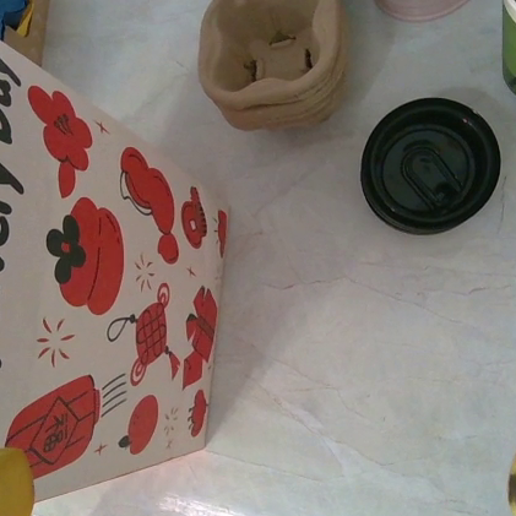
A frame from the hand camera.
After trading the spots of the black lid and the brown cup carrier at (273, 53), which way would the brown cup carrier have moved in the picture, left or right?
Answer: Right.
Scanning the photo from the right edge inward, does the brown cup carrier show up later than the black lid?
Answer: Yes.
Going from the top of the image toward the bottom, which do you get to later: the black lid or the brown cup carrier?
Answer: The black lid.
